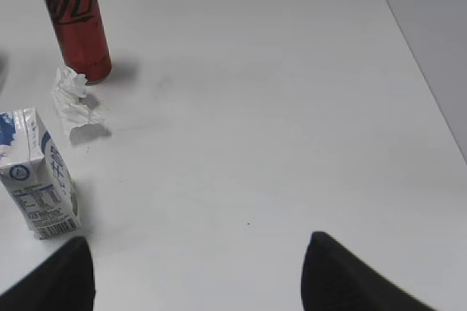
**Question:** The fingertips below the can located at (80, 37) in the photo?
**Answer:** Yes.

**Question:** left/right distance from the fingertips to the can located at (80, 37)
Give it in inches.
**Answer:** Probably 5.1 inches left.

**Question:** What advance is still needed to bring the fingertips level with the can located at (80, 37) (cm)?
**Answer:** 39.1 centimeters.

